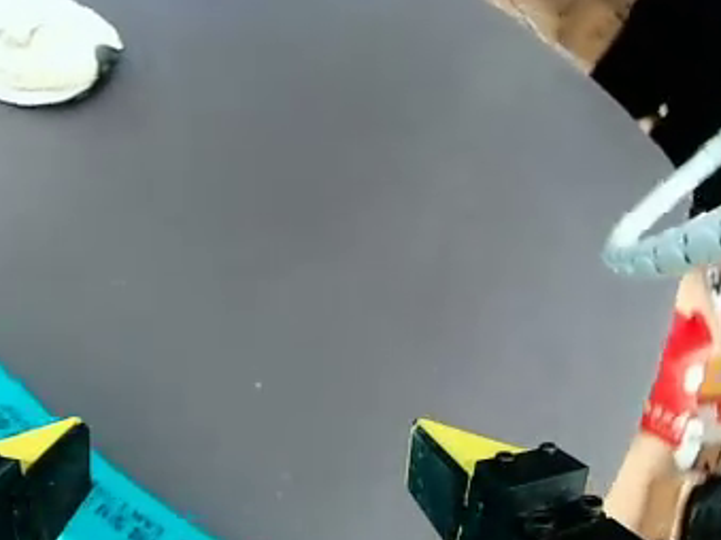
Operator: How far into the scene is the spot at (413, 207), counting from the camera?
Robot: 15.4 in
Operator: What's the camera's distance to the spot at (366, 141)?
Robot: 15.5 in
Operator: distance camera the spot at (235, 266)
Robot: 13.3 in
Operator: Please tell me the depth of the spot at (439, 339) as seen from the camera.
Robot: 14.6 in
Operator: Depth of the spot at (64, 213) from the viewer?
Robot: 12.1 in
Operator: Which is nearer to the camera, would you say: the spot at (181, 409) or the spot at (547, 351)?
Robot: the spot at (181, 409)
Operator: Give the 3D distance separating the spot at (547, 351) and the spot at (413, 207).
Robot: 7.4 in
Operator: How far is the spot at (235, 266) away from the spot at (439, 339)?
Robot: 7.0 in
